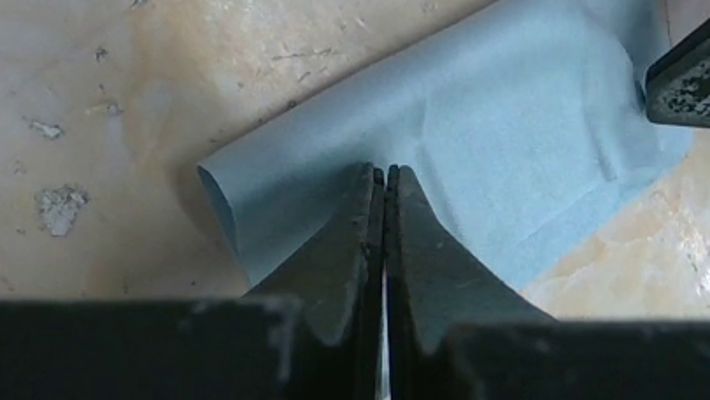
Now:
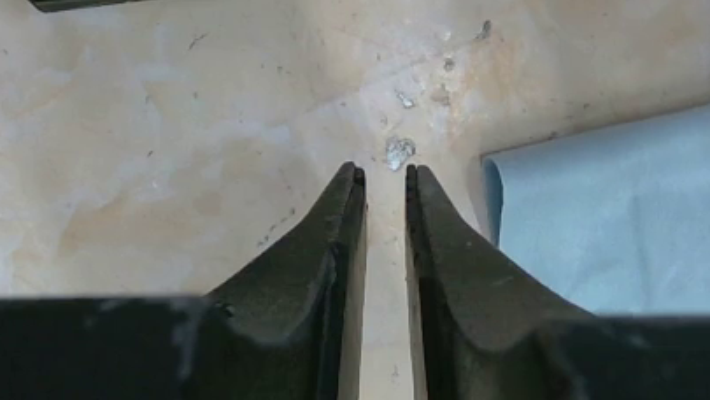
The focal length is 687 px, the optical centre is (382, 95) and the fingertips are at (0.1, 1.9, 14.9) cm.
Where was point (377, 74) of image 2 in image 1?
out of view
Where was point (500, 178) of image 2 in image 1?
[219, 186]
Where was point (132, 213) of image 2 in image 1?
out of view
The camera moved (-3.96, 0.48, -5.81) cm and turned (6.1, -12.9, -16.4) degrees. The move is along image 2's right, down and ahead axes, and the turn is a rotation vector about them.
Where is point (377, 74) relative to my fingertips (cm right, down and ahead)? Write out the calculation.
Same point in image 1: out of view, so can't triangulate
Depth: about 18.9 cm
Right of the camera = (x - centre x) * depth / focal length = (377 - 382) * 18.9 / 687 = -0.1 cm
Down from the camera = (y - centre y) * depth / focal length = (74 - 95) * 18.9 / 687 = -0.6 cm
From the fingertips = (right, down, depth) - fingertips = (-0.1, -0.6, 18.9) - (0.1, 1.9, 14.9) = (-0.2, -2.5, 4.0) cm
Would the fingertips close on that exact spot? no
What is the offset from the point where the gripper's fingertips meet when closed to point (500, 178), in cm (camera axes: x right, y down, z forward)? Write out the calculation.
Same point in image 1: (219, 186)
Lens distortion: small
With the camera's turn undone = (219, 186) rotated by (-6.1, 12.9, 16.4) degrees = (344, 229)
Disparity in x = 344 - 500 = -156 px
Pixels from centre = 344 - 382 = -38 px
Depth = (focal length * move right - pixels from centre * move ahead) / disparity = (687 * (-3.96) - (-38) * (-5.81)) / (-156) = (-2720.52 - 220.78) / (-156) = -2941.3 / (-156) = 18.9 cm
Right of the camera = (x - centre x) * depth / focal length = (500 - 382) * 18.9 / 687 = 3.2 cm
Down from the camera = (y - centre y) * depth / focal length = (178 - 95) * 18.9 / 687 = 2.3 cm
From the fingertips = (right, down, depth) - fingertips = (3.2, 2.3, 18.9) - (0.1, 1.9, 14.9) = (3.1, 0.4, 4.0) cm
Would the fingertips close on that exact spot? no
